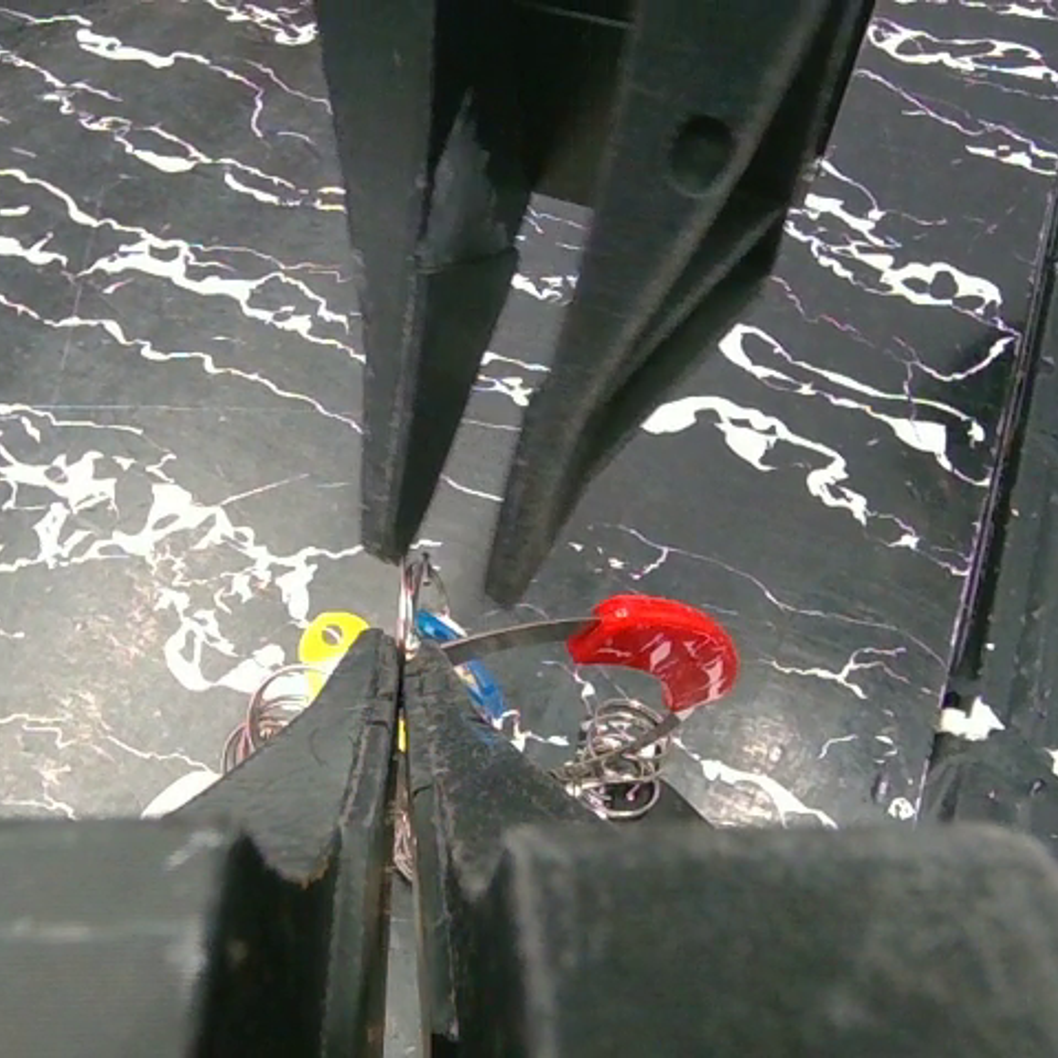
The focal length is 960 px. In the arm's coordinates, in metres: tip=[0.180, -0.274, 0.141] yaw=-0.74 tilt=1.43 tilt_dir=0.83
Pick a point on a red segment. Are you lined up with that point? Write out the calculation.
Red segment: at (655, 638)
Where the gripper would land if lowered vertically: (395, 851)
Gap right in the picture ≈ 0.044 m
Gap up in the picture ≈ 0.008 m
Picture right, in the arm's axes = (cos(yaw), sin(yaw)) = (cos(-0.74), sin(-0.74)) = (0.738, -0.674)
Picture up, in the arm's axes = (-sin(yaw), cos(yaw)) = (0.674, 0.738)
Move = gap right × picture right + gap up × picture up = 0.044 × (0.738, -0.674) + 0.008 × (0.674, 0.738) = (0.038, -0.024) m
Target = tip + move = (0.180, -0.274) + (0.038, -0.024) = (0.218, -0.298) m
Distance to move = √(0.038² + (-0.024)²) = 0.045 m
Lined up (within 0.02 m)? 0.045 ≥ 0.02, so no
